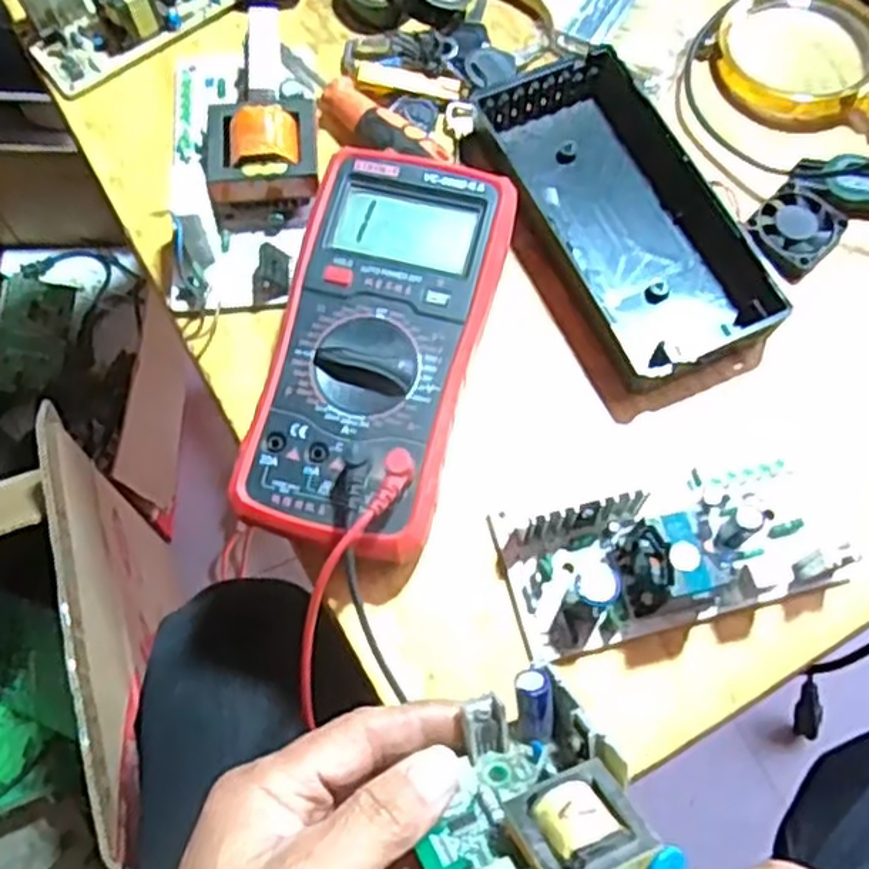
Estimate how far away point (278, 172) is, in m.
0.43
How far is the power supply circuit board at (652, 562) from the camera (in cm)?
37.4
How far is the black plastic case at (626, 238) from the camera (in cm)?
44.5
